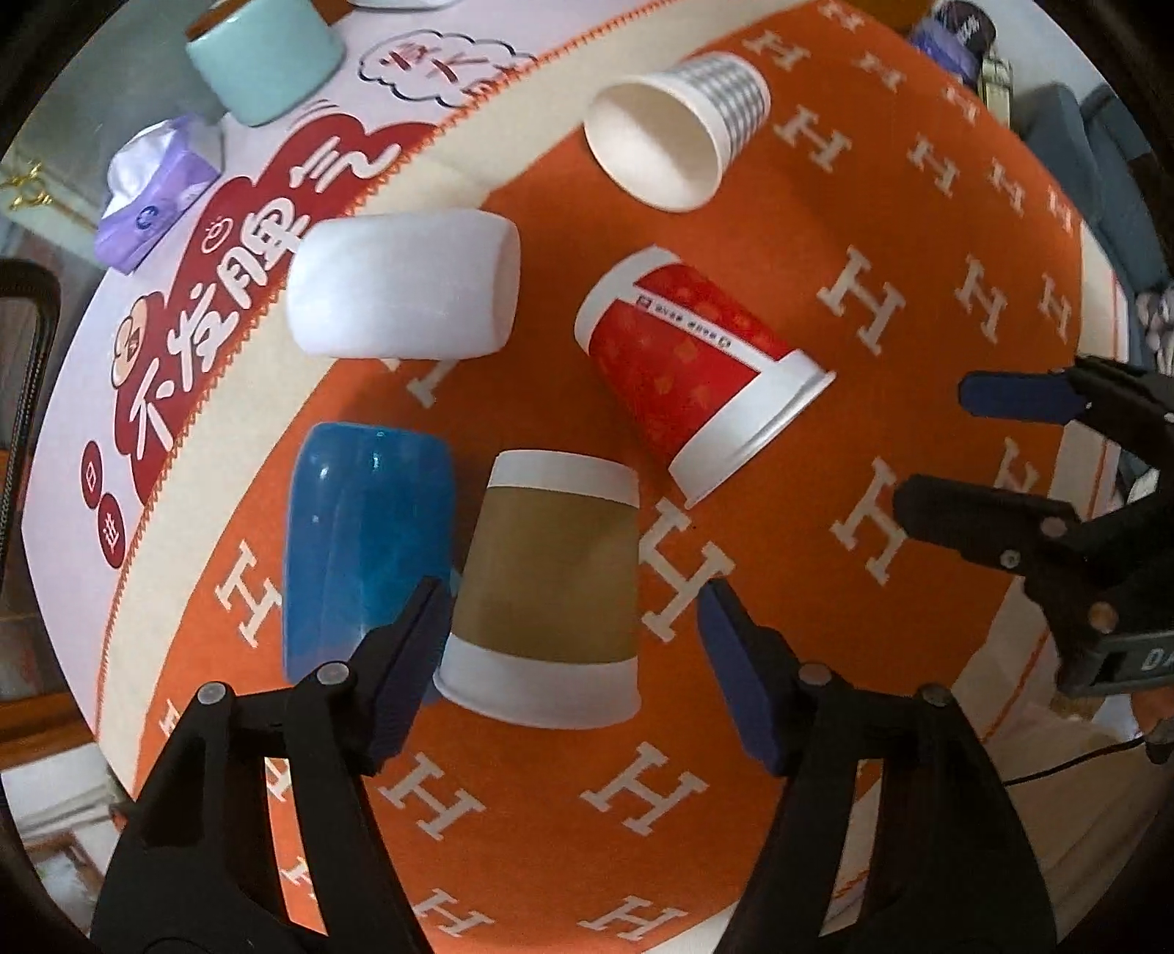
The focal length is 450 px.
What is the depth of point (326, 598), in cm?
13.6
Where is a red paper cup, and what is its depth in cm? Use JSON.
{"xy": [711, 385], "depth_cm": 13.1}
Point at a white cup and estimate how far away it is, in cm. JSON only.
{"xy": [425, 286], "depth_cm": 15.5}
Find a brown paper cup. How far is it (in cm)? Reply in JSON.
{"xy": [540, 650], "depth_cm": 12.6}
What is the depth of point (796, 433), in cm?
19.0
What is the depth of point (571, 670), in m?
0.13
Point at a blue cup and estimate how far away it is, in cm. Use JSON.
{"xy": [373, 494], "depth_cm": 14.5}
